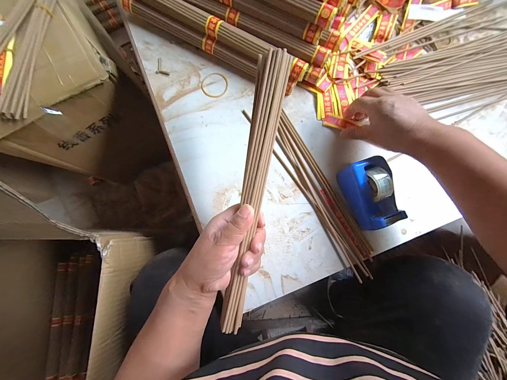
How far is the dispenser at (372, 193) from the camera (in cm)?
30.9
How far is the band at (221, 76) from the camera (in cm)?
36.4
